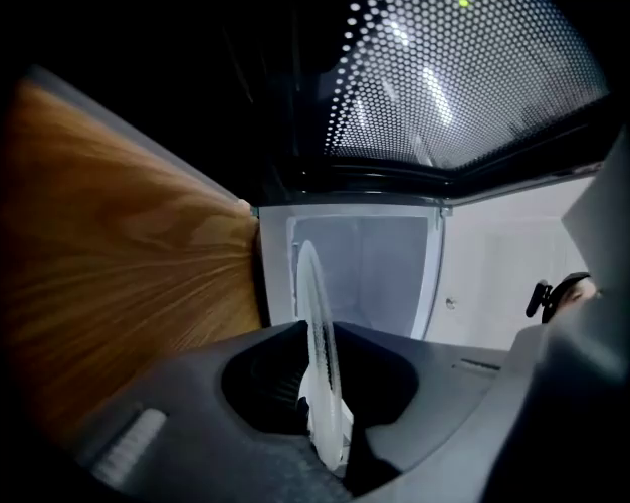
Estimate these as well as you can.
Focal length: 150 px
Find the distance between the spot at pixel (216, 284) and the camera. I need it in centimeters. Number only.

9.4

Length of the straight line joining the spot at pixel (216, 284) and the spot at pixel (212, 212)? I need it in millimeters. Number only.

50

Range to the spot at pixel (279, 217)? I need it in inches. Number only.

5.5

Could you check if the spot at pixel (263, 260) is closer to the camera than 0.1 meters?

nope

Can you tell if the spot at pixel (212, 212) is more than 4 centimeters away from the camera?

yep

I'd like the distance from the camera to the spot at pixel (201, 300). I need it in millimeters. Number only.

77

